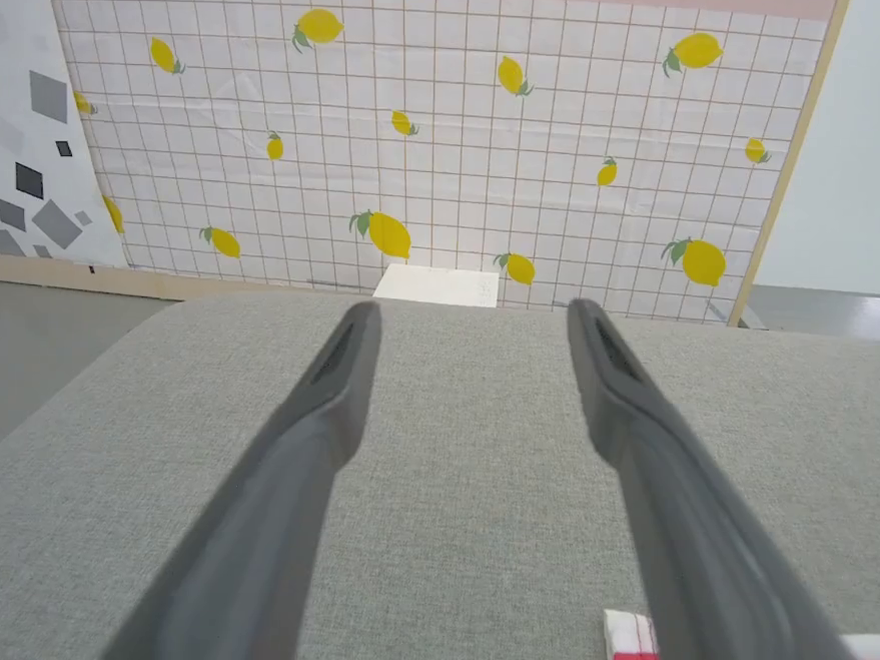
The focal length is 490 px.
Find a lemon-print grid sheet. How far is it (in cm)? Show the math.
Pixel: (485, 177)
Endpoints: (85, 116), (779, 171)
Span in the image = √((779 - 85)² + (171 - 116)²) = 696 px
True span ≈ 123.6 cm
Distance from the camera = focal length · true span / span in the image = 490 · 123.6 / 696 = 87.0 cm
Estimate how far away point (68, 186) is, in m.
0.97
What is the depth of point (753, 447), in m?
0.29
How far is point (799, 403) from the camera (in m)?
0.33
